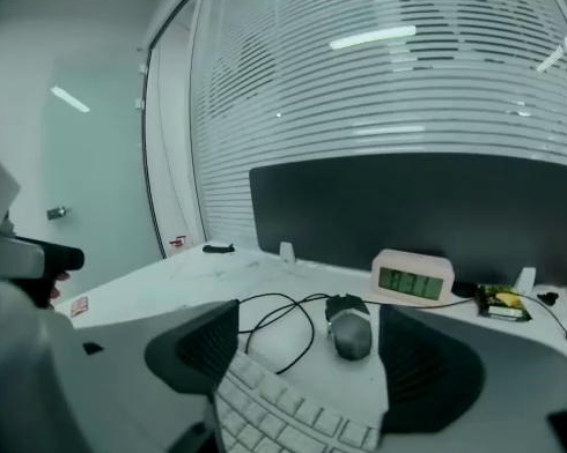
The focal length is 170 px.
In the actual world, the clock near <413, 275> is how far from point <299, 168>? Answer in a sentence.
=> Going straight from the clock near <413, 275> to point <299, 168> covers 302 mm.
Distance of the clock near <413, 275> from camera < 500 mm?
=> yes
depth from camera for point <299, 168>
Answer in a sentence.
=> Seen from the camera, point <299, 168> lies at a depth of 361 mm.
Quick one: how much further out is point <395, 194> than point <339, 361>? Tell me briefly.
=> Relative to point <339, 361>, point <395, 194> is further back by 81 mm.
What's the range from the camera to point <391, 117>? Tell me briefly.
=> The depth at point <391, 117> is 272 mm.
